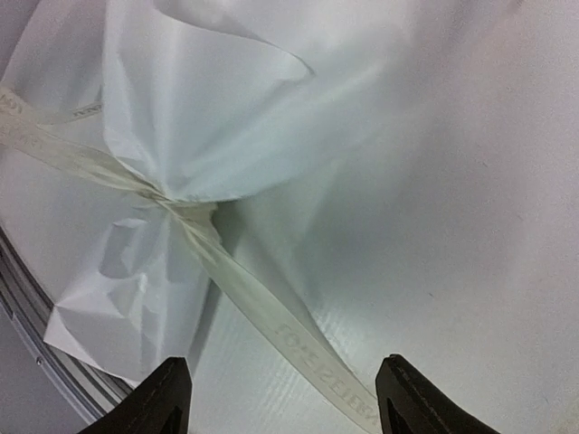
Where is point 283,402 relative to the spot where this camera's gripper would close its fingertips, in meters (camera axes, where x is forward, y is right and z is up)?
(0.110, -0.002, -0.086)

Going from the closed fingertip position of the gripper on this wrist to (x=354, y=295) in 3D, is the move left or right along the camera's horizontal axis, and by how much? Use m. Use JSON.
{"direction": "right", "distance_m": 0.043}

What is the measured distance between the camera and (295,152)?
0.160m

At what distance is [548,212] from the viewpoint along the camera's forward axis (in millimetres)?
154

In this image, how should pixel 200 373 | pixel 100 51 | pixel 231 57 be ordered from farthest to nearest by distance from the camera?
pixel 100 51 > pixel 200 373 > pixel 231 57

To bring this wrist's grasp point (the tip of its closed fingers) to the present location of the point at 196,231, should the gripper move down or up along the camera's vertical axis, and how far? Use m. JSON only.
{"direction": "up", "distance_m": 0.043}

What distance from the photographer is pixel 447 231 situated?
0.176 m

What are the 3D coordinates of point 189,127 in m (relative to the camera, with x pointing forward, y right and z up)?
(0.143, -0.046, 0.044)

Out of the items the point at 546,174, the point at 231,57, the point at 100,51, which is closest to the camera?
the point at 231,57

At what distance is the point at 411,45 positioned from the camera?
0.603 ft

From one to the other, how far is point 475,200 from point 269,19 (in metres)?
0.157

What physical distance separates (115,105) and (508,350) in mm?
291

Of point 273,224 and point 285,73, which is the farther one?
point 273,224

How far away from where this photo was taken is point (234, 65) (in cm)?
12.8

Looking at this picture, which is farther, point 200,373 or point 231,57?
point 200,373

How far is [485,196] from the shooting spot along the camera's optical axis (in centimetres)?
16.9

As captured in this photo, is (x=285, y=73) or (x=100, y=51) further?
(x=100, y=51)

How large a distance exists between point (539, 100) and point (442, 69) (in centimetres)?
7.6

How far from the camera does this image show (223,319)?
0.220 m

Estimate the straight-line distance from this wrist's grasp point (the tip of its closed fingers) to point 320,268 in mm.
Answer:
110

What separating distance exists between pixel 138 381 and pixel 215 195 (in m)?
0.146

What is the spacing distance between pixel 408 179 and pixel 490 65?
10.7 cm

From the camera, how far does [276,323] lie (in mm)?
207

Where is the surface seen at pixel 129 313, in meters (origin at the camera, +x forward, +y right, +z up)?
(0.176, -0.097, -0.061)

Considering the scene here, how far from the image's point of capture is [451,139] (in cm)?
17.6

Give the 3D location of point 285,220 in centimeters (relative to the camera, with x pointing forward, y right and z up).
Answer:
(20.8, 0.2, -0.2)

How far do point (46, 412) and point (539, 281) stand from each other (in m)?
0.567
